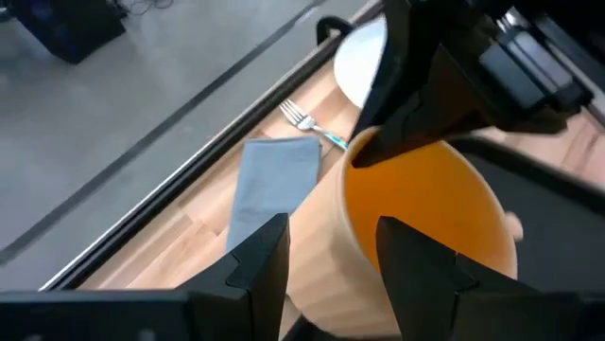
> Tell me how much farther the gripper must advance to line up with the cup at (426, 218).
Roughly 57 millimeters
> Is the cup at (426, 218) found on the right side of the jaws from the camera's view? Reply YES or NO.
YES
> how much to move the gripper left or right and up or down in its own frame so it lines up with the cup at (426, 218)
58 millimeters right; 27 millimeters down
